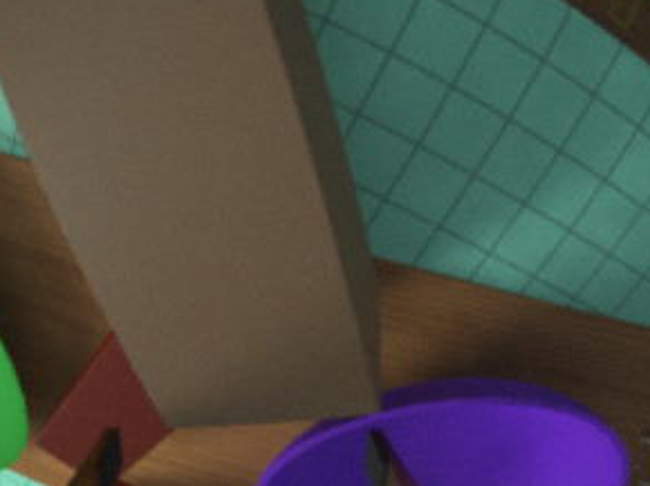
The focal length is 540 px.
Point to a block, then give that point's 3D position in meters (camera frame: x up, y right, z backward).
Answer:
(187, 133), at (0.021, -0.026, -0.097)

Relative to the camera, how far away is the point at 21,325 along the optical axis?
0.202m

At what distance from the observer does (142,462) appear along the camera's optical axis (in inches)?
9.53

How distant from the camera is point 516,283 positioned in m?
0.177

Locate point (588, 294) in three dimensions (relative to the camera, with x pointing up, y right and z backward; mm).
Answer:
(-20, 95, -178)

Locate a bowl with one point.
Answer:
(467, 466)

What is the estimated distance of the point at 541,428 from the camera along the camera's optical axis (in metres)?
0.201

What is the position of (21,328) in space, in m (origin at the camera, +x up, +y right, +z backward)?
(-0.039, -0.128, -0.203)

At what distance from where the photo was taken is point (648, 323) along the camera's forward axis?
0.183 m

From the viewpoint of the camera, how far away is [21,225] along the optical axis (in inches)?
6.91

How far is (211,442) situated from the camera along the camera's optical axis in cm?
22.7

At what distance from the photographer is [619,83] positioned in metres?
0.141
